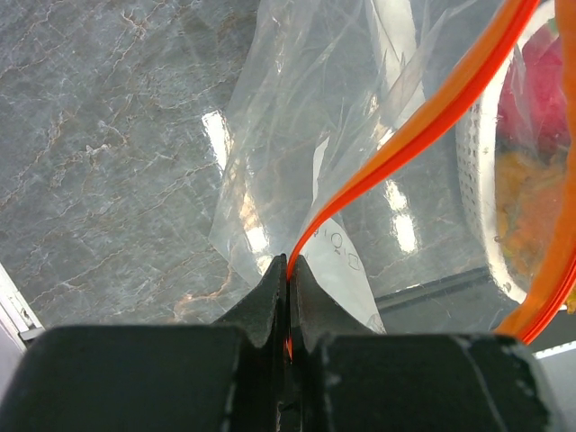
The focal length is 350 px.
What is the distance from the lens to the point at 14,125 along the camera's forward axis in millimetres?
293

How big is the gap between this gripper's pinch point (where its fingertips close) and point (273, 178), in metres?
0.192

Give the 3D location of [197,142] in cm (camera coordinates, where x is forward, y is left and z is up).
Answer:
(31.0, 8.4, 6.6)

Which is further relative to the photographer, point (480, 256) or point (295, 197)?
point (480, 256)

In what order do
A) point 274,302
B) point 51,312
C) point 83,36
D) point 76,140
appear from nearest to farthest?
point 274,302 < point 83,36 < point 76,140 < point 51,312

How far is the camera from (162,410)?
0.029 meters

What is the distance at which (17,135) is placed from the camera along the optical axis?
295 millimetres

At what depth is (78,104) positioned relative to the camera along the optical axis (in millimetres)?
292

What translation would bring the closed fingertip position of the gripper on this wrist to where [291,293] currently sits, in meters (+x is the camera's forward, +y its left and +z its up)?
(-0.045, -0.001, -0.004)

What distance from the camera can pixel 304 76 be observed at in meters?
0.303

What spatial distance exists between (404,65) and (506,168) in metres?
0.122

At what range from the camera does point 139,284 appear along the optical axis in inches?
13.75

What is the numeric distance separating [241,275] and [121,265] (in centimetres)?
11.7

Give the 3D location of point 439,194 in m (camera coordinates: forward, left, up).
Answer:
(0.344, -0.143, 0.022)

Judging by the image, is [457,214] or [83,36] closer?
[83,36]

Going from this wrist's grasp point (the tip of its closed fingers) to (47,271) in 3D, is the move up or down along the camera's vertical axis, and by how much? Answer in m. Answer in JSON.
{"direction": "down", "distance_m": 0.033}

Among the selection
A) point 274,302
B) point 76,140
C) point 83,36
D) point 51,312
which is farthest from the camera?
point 51,312

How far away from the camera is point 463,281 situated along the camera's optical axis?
38.0 cm

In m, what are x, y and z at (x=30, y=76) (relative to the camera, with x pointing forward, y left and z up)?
(0.282, 0.212, 0.114)

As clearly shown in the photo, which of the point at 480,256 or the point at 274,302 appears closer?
the point at 274,302

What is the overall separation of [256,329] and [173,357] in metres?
0.045

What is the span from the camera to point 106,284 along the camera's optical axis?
1.137 feet

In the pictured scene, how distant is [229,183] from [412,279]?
0.214 meters

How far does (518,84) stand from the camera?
0.254 meters

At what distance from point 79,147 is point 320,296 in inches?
11.48

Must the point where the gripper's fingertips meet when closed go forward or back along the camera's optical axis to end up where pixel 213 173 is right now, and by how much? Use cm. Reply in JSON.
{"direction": "forward", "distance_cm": 17.0}

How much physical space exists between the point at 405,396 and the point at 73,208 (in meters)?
0.358
